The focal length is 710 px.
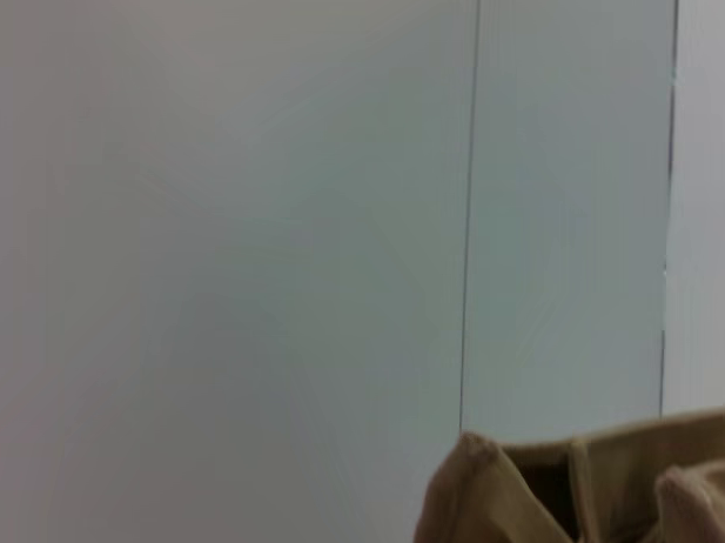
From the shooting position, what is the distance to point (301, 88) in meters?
0.457

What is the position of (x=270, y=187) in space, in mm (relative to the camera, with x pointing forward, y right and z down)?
(444, -57, -52)

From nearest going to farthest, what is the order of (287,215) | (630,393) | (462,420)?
(287,215) → (462,420) → (630,393)

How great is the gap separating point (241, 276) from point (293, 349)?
0.063 meters

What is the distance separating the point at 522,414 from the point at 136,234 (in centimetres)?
40.3

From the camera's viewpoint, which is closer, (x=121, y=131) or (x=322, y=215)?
(x=121, y=131)

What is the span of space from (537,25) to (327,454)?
416 mm

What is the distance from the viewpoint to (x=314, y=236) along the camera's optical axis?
18.52 inches

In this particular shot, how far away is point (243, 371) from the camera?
439 mm

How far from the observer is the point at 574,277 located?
27.79 inches

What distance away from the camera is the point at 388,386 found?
527 millimetres

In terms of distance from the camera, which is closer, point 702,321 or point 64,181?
point 64,181

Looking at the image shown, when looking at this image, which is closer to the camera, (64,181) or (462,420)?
(64,181)

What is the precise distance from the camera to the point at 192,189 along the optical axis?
16.05 inches

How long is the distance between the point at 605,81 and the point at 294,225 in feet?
1.401

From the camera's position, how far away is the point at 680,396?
2.729 feet

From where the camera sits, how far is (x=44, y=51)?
350mm

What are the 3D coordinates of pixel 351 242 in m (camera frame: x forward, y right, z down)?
(0.494, -0.007, -0.020)

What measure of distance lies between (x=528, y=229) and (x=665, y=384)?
327mm

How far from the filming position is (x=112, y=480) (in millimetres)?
386

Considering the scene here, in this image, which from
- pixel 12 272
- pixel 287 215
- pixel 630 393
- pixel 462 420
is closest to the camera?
pixel 12 272

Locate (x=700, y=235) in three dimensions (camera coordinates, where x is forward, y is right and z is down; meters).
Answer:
(0.829, 0.386, -0.041)

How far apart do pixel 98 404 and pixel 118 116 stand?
0.497 ft
